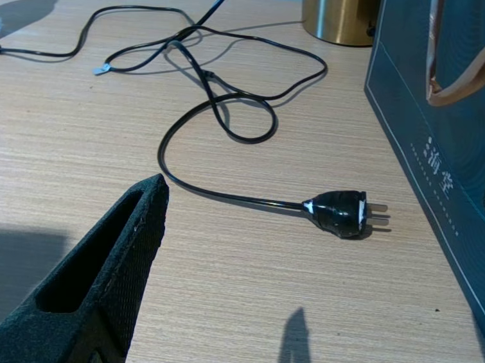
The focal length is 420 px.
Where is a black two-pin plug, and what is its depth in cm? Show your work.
Pixel: (339, 210)
Edge pixels: (343, 191), (347, 238)
Apparent size = √((347 - 343)² + (238 - 191)²) = 47 px
Actual size ≈ 3.4 cm
Depth = focal length × actual size / apparent size = 420 × 3.4 / 47 = 30.4 cm
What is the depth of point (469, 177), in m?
0.255
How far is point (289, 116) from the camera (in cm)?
39.4
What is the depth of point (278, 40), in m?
0.497
